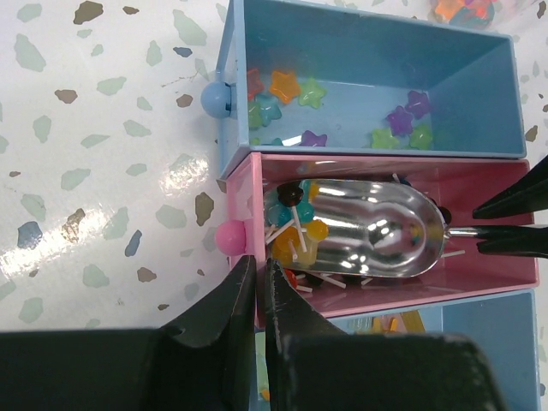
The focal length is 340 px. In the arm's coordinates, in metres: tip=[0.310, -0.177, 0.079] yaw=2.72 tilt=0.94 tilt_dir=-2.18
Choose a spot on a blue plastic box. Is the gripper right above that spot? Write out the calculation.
Blue plastic box: pixel (368, 57)
Going straight down, the gripper lands at: (238, 253)
Offset right in the picture ≈ 0.072 m
Offset up in the picture ≈ 0.119 m
Picture right, in the arm's axes = (cos(yaw), sin(yaw)) = (cos(2.72), sin(2.72)) = (-0.912, 0.409)
Picture up, in the arm's axes = (-sin(yaw), cos(yaw)) = (-0.409, -0.912)
Move = offset right · picture right + offset up · picture up = 0.072 · (-0.912, 0.409) + 0.119 · (-0.409, -0.912) = (-0.114, -0.079) m
Target = tip + move = (0.310, -0.177) + (-0.114, -0.079) = (0.196, -0.256) m
Length of the move = √((-0.114)² + (-0.079)²) = 0.139 m
Lined up (within 0.02 m)? 0.139 ≥ 0.02, so no
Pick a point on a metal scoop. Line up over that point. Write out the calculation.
Metal scoop: pixel (389, 231)
Going straight down, the gripper lands at: (238, 253)
Offset right in the picture ≈ 0.077 m
Offset up in the picture ≈ 0.014 m
Picture right, in the arm's axes = (cos(yaw), sin(yaw)) = (cos(2.72), sin(2.72)) = (-0.912, 0.409)
Picture up, in the arm's axes = (-sin(yaw), cos(yaw)) = (-0.409, -0.912)
Move = offset right · picture right + offset up · picture up = 0.077 · (-0.912, 0.409) + 0.014 · (-0.409, -0.912) = (-0.076, 0.019) m
Target = tip + move = (0.310, -0.177) + (-0.076, 0.019) = (0.234, -0.158) m
Length of the move = √((-0.076)² + 0.019²) = 0.078 m
Lined up to begin with (within 0.02 m)? 0.078 ≥ 0.02, so no
